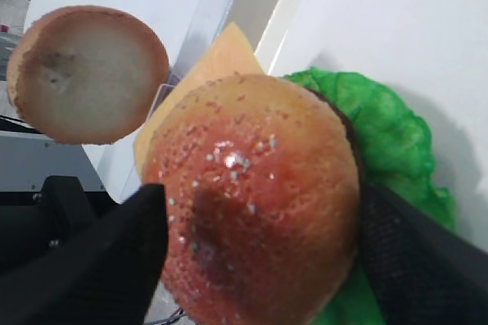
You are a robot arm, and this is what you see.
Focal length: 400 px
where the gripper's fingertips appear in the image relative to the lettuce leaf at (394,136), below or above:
below
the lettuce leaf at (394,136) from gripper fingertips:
0.06 m
